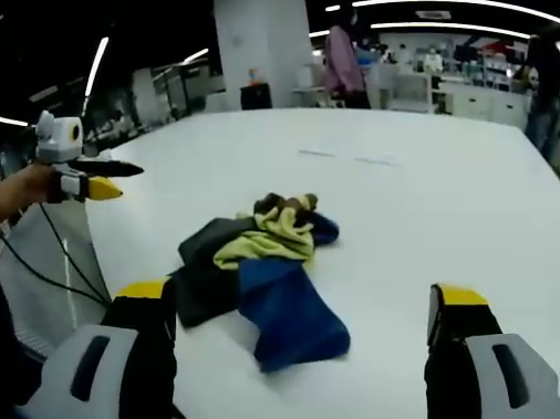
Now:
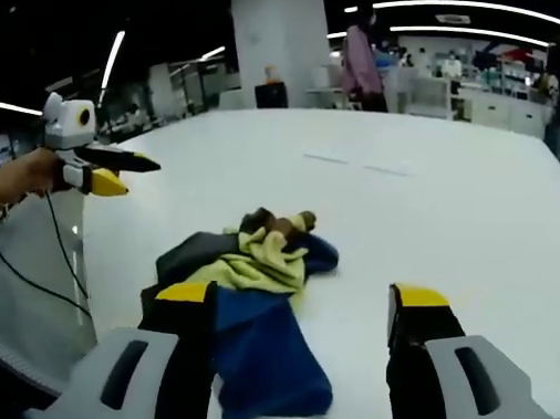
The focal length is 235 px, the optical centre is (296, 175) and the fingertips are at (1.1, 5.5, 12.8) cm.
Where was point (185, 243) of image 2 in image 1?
[205, 228]
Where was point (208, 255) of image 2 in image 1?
[230, 234]
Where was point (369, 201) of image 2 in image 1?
[360, 187]
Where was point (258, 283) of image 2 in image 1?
[277, 251]
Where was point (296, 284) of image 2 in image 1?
[307, 252]
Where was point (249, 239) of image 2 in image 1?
[264, 218]
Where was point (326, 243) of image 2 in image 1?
[327, 219]
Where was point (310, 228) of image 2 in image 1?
[313, 208]
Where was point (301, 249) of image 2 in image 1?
[308, 224]
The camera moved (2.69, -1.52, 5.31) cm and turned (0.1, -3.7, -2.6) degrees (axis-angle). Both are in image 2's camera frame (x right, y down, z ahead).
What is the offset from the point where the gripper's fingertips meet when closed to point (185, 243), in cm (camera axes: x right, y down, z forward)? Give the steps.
Same point in image 1: (205, 228)
Lens distortion: too large to triangulate
Depth: about 26.1 cm
Right of the camera: about -13.9 cm
Down from the camera: about 8.6 cm
From the fingertips = (right, down, depth) - fingertips = (-13.9, 8.6, 26.1) - (1.1, 5.5, 12.8) = (-15.0, 3.1, 13.3) cm
Between the fingers? no
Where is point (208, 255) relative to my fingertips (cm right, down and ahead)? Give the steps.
Same point in image 1: (230, 234)
Lens distortion: too large to triangulate
Depth: about 22.8 cm
Right of the camera: about -9.4 cm
Down from the camera: about 8.6 cm
From the fingertips = (right, down, depth) - fingertips = (-9.4, 8.6, 22.8) - (1.1, 5.5, 12.8) = (-10.5, 3.1, 10.0) cm
Between the fingers? no
